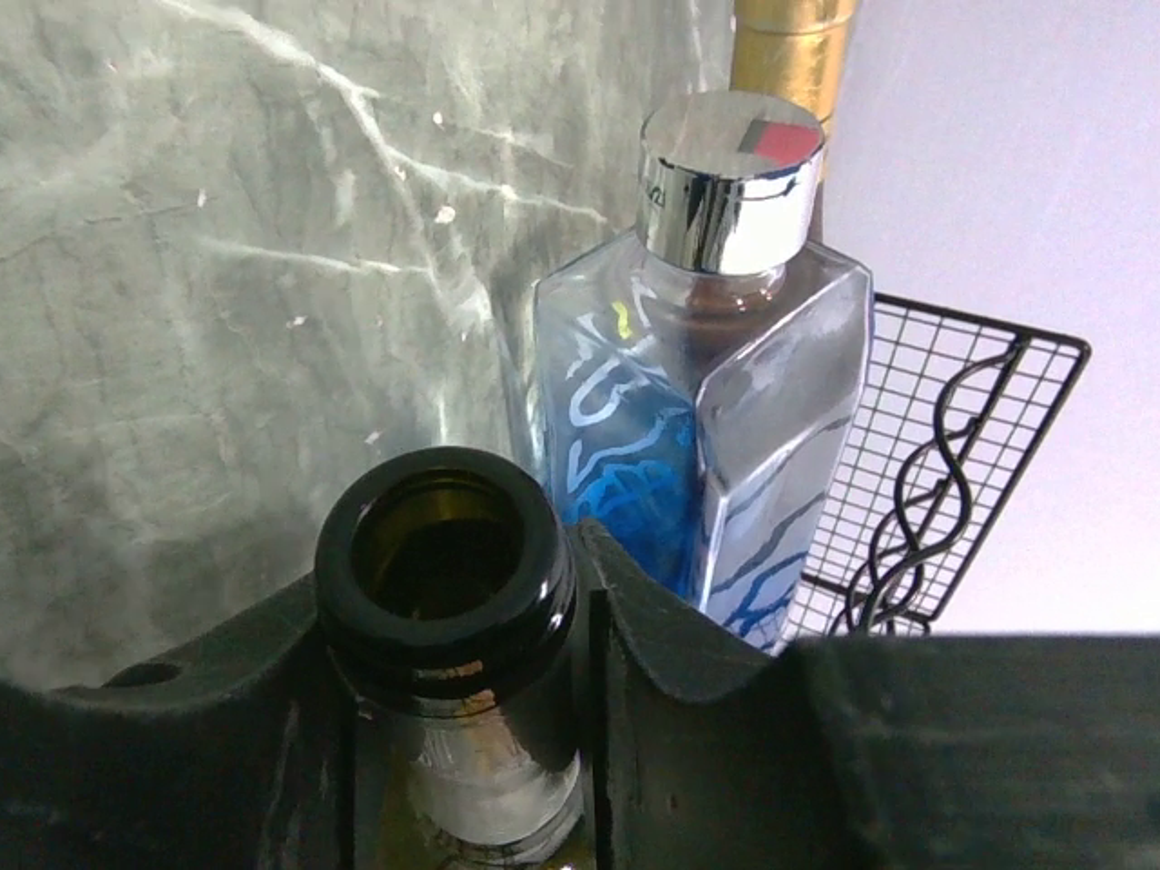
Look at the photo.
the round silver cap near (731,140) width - 3.2 centimeters
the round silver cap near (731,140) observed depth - 14.5 centimeters
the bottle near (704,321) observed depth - 15.8 centimeters
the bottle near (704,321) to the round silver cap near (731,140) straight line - 3.5 centimeters
